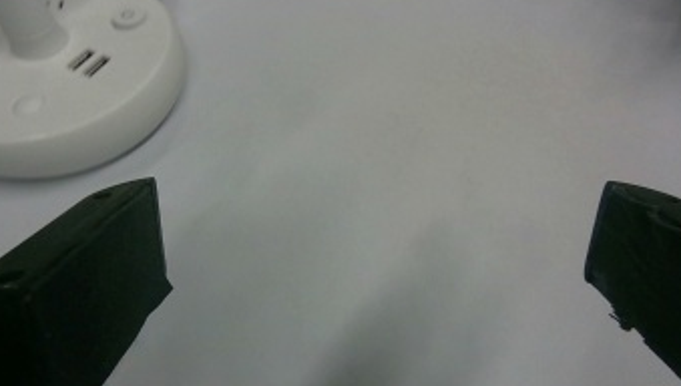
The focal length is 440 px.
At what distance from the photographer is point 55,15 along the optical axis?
0.202 metres

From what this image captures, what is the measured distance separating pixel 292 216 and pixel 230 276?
0.120 ft

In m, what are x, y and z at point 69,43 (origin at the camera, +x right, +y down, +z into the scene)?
(-0.124, -0.068, 0.193)

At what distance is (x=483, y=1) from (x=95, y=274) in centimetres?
28.7

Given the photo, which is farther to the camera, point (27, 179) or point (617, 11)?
point (617, 11)

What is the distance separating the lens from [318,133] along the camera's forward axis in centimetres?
21.5

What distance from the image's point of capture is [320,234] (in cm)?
18.7

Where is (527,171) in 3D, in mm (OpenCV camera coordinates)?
(90, -10, 212)

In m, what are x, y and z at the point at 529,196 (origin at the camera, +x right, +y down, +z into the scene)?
(0.088, 0.001, 0.205)

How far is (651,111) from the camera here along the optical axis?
239 mm

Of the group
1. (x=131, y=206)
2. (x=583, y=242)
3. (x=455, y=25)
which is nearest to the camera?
(x=131, y=206)

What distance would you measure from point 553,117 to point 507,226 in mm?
76

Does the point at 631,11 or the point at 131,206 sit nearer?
the point at 131,206

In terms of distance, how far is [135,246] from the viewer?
0.254ft

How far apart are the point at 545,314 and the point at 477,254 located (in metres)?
0.034

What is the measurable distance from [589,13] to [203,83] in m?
0.249

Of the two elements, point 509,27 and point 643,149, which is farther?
point 509,27

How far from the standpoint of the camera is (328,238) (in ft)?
0.610

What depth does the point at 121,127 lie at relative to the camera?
0.612 feet

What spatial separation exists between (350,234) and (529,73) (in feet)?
0.485

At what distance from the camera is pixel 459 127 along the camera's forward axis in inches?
8.79

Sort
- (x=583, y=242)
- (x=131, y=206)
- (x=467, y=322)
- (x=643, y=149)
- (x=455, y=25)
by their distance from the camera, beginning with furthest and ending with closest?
(x=455, y=25), (x=643, y=149), (x=583, y=242), (x=467, y=322), (x=131, y=206)

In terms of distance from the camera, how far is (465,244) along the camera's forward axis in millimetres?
189
